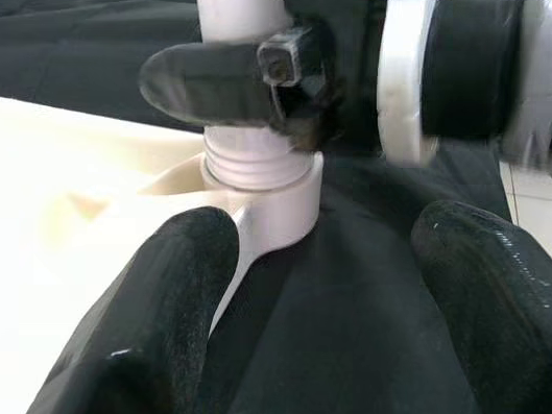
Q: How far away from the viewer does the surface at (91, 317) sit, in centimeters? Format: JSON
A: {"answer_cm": 6.5}
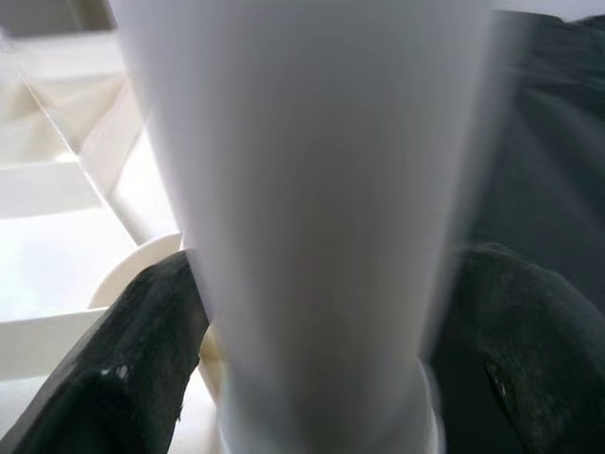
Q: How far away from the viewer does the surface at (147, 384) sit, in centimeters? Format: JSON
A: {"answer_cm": 6.1}
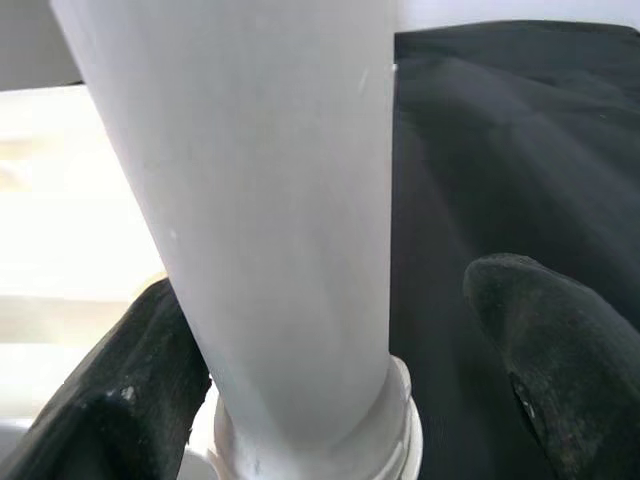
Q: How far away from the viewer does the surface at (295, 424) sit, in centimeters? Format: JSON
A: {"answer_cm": 7.1}
